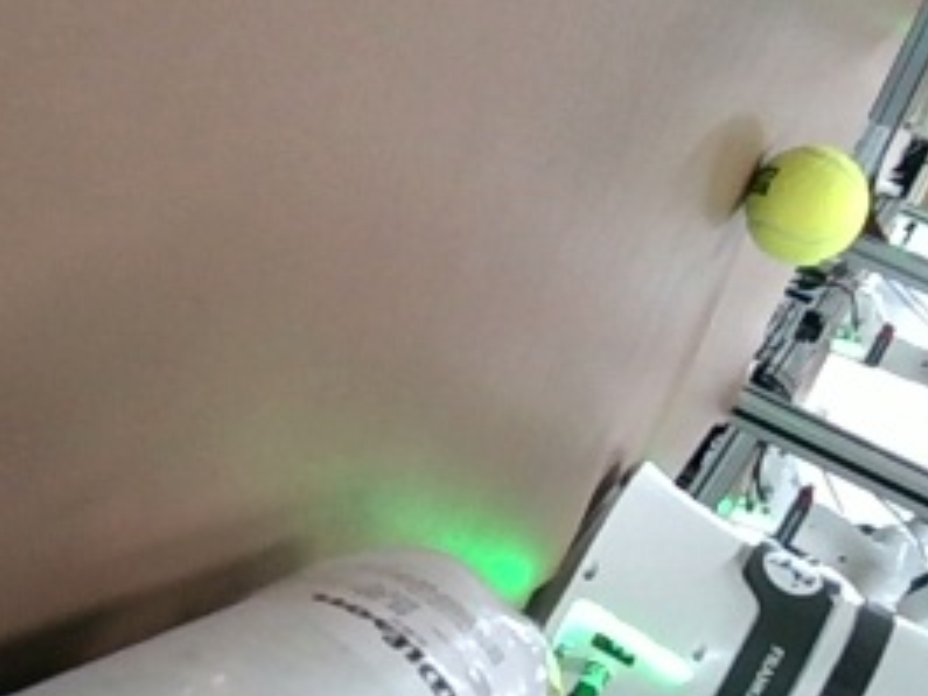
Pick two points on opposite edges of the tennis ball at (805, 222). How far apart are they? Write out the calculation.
Real size ≈ 6.4 cm
Endpoints: (805, 148), (805, 264)
Size in pixels = 264 - 148 = 116 px
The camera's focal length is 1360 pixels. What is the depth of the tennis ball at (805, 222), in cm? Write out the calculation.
Depth = focal length × real size / size in pixels = 1360 × 6.4 / 116 = 75.0 cm
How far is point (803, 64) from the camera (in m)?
0.737
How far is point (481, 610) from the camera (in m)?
0.288
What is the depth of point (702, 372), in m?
1.027
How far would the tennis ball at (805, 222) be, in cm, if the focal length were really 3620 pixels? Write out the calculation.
Depth = focal length × real size / size in pixels = 3620 × 6.4 / 116 = 199.7 cm
